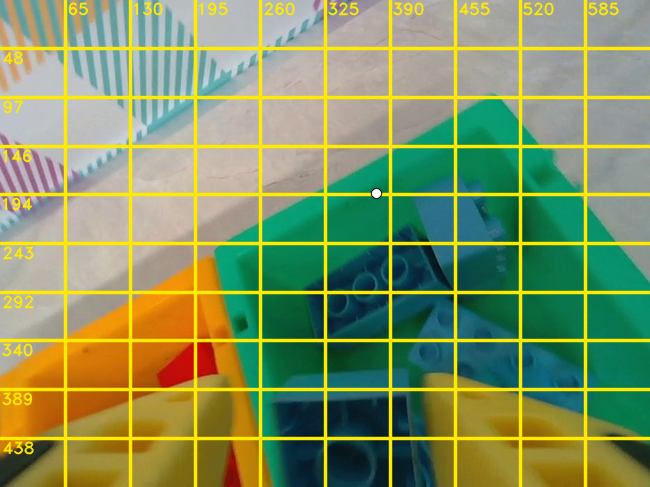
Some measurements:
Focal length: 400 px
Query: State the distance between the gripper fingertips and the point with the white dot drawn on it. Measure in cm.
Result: around 7.8 centimeters
